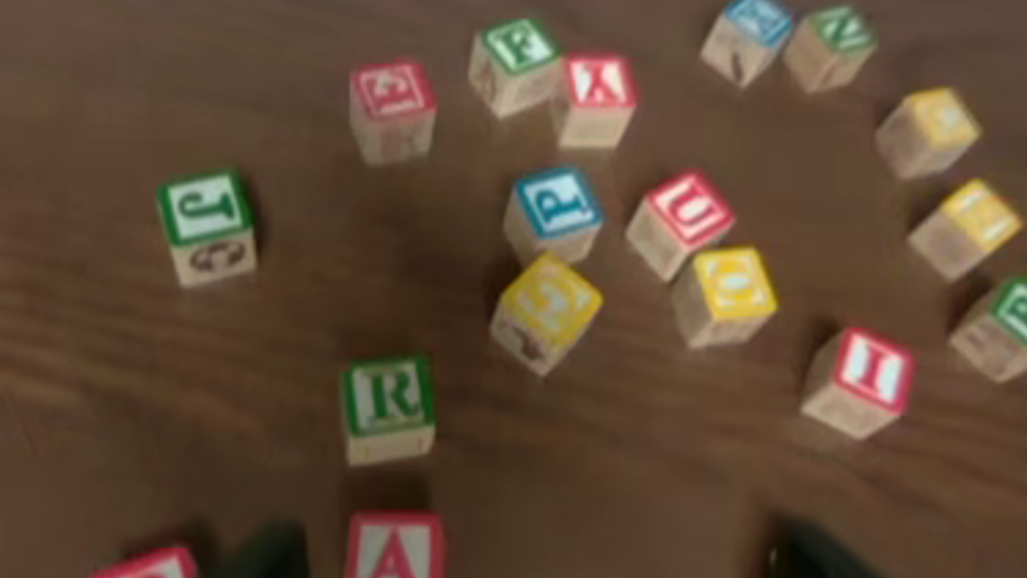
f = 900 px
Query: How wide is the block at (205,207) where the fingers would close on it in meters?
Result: 0.03
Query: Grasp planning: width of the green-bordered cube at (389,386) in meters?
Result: 0.03
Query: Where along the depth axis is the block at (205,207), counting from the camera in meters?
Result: 0.33
